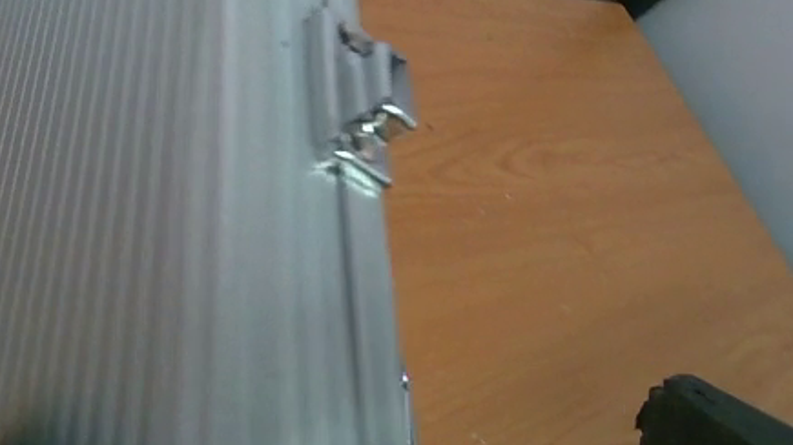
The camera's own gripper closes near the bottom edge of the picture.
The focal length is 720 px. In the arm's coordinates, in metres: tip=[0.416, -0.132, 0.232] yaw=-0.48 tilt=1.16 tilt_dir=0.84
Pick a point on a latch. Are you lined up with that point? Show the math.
Latch: pixel (363, 115)
Where the gripper would land, going straight down: (308, 424)
Offset right in the image ≈ -0.007 m (measured in the arm's xy plane; from this camera angle, the point appears right of the landing spot)
Offset up in the image ≈ 0.033 m
Image right, in the arm's axes = (cos(yaw), sin(yaw)) = (cos(-0.48), sin(-0.48)) = (0.887, -0.462)
Image up, in the arm's axes = (-sin(yaw), cos(yaw)) = (0.462, 0.887)
Move = offset right * image right + offset up * image up = -0.007 * (0.887, -0.462) + 0.033 * (0.462, 0.887) = (0.009, 0.033) m
New position = tip + move = (0.416, -0.132) + (0.009, 0.033) = (0.425, -0.099) m
Length of the move = sqrt(0.009^2 + 0.033^2) = 0.034 m
Lined up (within 0.02 m)? 0.034 >= 0.02, so no
